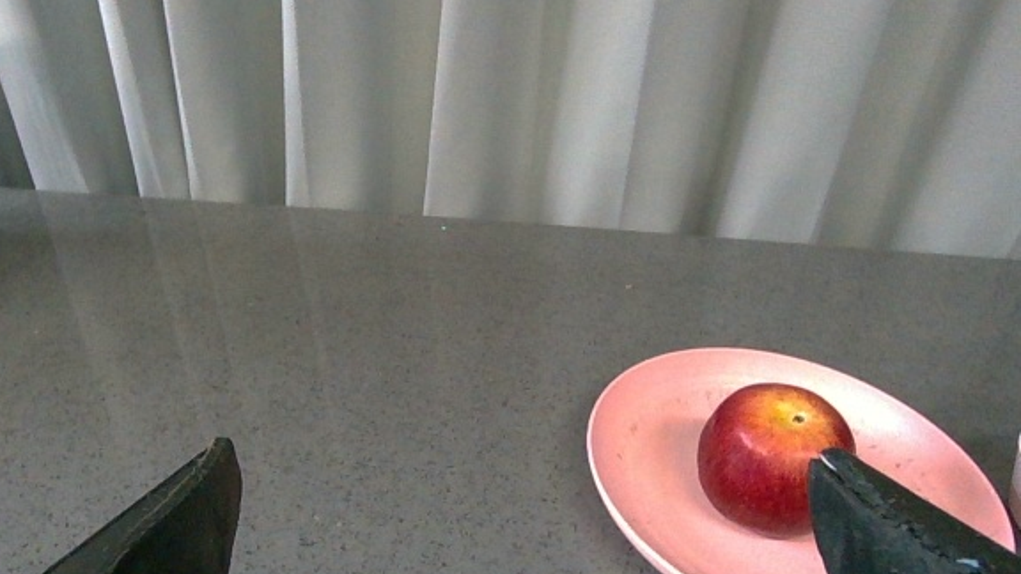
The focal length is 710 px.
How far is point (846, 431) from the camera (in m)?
0.360
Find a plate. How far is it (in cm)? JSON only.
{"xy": [724, 562], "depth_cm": 36.9}
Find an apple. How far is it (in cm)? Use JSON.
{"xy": [763, 434], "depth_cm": 36.1}
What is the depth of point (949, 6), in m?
0.590
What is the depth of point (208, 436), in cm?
45.9
